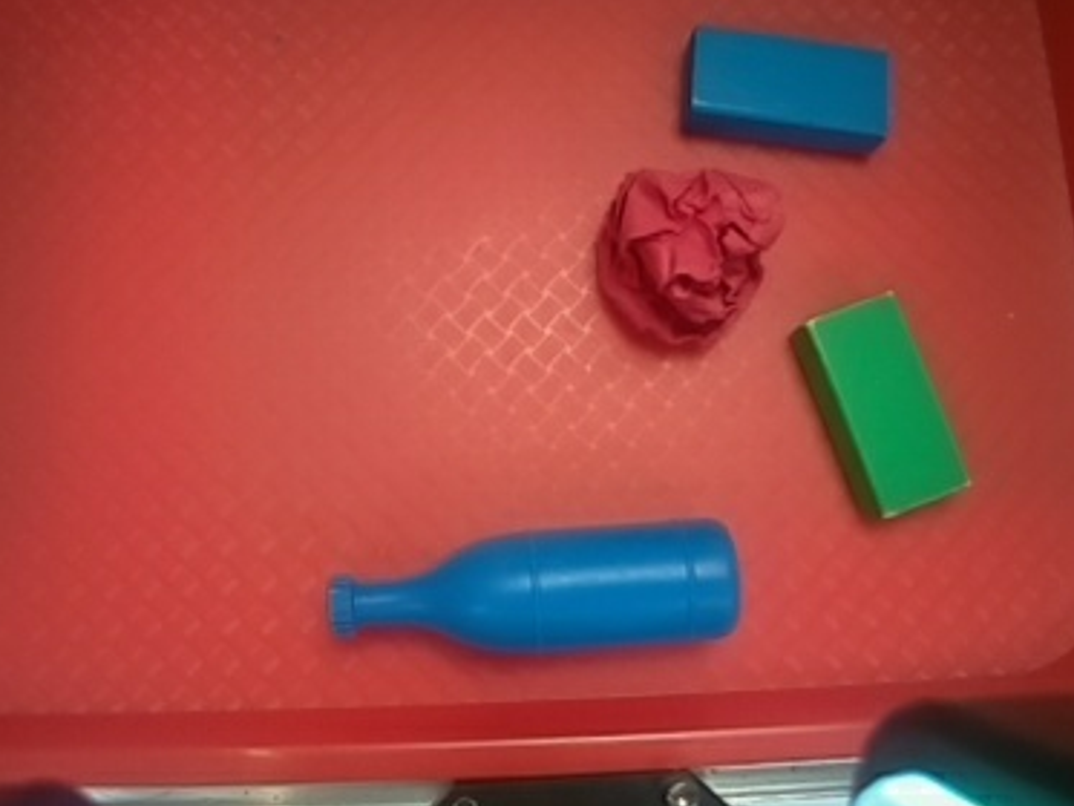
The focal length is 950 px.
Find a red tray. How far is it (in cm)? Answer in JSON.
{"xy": [237, 125], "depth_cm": 29.5}
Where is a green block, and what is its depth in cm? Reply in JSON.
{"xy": [862, 364], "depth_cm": 27.4}
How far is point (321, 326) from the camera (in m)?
0.288
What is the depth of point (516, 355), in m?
0.287
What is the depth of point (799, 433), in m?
0.285
